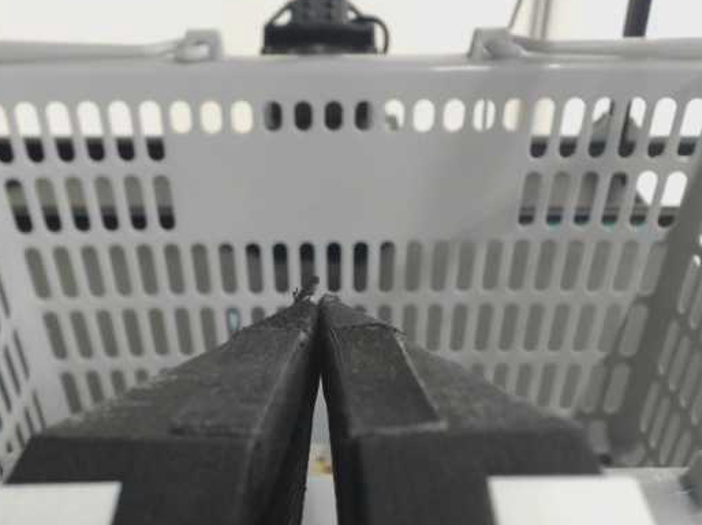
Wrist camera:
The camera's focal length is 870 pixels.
Question: how far away is the spot at pixel [456, 167] from the camera in this shot
Answer in cm.
Answer: Approximately 44.5 cm.

Question: what depth is the spot at pixel [29, 56] at
Answer in cm.
Answer: Approximately 38.8 cm.

Question: Report the depth value at the spot at pixel [678, 417]. Answer in cm.
Answer: Approximately 48.7 cm.

Question: The spot at pixel [29, 56] from the spot at pixel [333, 179], distance, in cm?
Answer: Approximately 15.5 cm.

Question: How far from the spot at pixel [678, 417] is the spot at pixel [630, 419], in cm?
Answer: Approximately 5.8 cm.

Question: So which is further, the spot at pixel [630, 419] or the spot at pixel [333, 179]?
Answer: The spot at pixel [630, 419].

Question: Now find how far the spot at pixel [507, 341] is from the spot at pixel [687, 419]. Answer in cm.
Answer: Approximately 11.5 cm.

